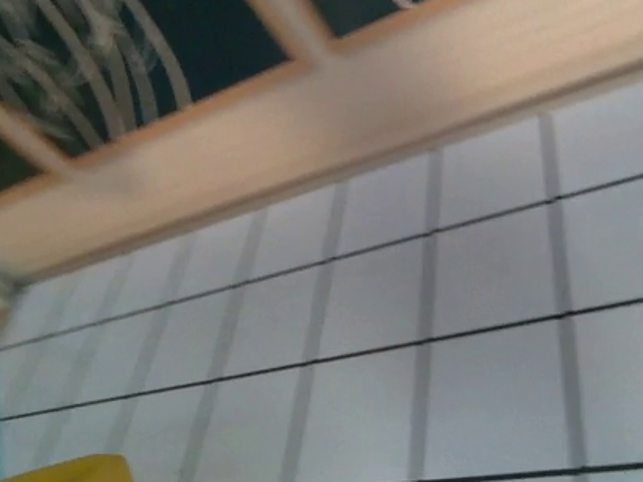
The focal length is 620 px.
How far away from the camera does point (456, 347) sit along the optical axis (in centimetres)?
41.1

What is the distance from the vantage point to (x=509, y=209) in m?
0.457

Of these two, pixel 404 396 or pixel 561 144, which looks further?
pixel 561 144

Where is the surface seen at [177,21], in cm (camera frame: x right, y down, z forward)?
(-12.3, -18.9, 54.8)

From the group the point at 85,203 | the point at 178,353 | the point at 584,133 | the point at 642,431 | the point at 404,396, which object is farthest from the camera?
the point at 85,203

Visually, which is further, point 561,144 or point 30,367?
point 30,367

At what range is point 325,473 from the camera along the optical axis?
1.343 feet

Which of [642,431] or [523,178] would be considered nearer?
[642,431]

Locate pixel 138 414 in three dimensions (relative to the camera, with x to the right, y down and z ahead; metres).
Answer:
(-0.162, 0.154, 0.561)

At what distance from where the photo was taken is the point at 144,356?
1.997ft

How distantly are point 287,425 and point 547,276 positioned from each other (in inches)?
8.47

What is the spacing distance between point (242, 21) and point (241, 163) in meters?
0.163

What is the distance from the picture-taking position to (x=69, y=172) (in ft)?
2.376

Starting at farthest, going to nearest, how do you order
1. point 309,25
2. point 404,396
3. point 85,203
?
point 85,203 → point 309,25 → point 404,396

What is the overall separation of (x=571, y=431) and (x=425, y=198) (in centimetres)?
24.1

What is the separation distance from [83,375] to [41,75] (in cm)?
29.9

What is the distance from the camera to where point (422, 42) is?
51.5 centimetres

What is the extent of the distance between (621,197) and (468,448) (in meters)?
0.200

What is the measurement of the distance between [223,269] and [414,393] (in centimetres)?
27.8

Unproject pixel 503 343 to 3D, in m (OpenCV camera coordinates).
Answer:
(0.119, 0.067, 0.392)

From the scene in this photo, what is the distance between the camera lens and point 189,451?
495 mm

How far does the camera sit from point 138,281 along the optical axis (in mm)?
704

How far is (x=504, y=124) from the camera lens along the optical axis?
0.519 metres
